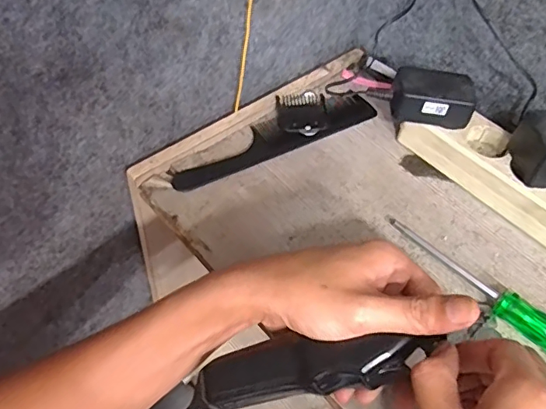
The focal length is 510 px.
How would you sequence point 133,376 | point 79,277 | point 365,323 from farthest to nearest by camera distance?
point 79,277 > point 133,376 > point 365,323

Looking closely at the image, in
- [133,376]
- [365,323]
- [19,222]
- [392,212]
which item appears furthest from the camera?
[392,212]

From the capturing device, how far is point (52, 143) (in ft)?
1.21

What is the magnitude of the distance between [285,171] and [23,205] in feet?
0.71

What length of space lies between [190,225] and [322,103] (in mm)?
191

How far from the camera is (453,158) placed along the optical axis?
45.5 centimetres

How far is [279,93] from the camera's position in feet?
1.66

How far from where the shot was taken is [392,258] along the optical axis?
0.33 meters

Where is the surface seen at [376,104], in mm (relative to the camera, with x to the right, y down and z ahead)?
(105, -102, 522)

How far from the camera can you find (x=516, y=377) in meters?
0.24

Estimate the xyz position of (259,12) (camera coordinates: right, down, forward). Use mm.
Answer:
(-12, -163, 433)

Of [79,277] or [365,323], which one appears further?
[79,277]

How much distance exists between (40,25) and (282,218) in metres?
0.23

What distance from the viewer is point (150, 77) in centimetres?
39.4

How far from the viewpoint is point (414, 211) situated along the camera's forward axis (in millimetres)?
444

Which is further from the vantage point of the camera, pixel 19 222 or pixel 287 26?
pixel 287 26

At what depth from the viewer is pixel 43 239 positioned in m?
0.43

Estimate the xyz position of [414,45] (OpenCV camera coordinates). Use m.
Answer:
(0.142, -0.159, 0.511)

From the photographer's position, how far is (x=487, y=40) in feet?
1.49

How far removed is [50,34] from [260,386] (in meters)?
0.26

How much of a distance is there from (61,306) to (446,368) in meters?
0.39

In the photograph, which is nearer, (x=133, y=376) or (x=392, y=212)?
(x=133, y=376)

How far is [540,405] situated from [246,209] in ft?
0.86
